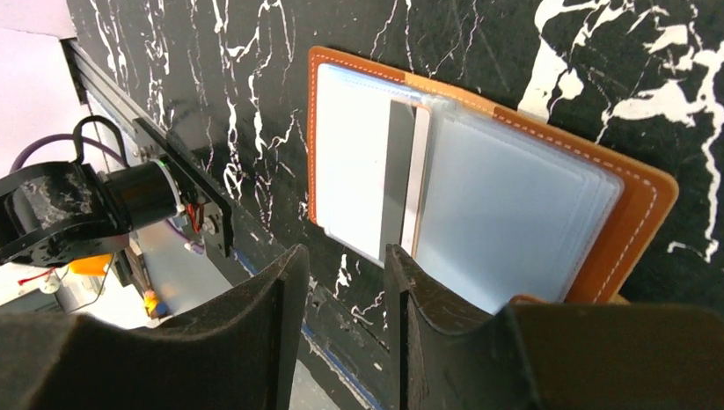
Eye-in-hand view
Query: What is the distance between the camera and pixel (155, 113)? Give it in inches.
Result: Somewhere near 15.4 inches.
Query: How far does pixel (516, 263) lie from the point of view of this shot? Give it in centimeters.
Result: Maybe 13.2 centimeters.
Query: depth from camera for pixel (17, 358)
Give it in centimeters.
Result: Close to 3.1 centimeters.
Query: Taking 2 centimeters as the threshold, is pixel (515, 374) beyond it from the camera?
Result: Yes
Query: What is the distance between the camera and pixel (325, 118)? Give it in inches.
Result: Estimated at 7.4 inches.
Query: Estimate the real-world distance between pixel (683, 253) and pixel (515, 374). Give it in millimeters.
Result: Roughly 112 millimeters.
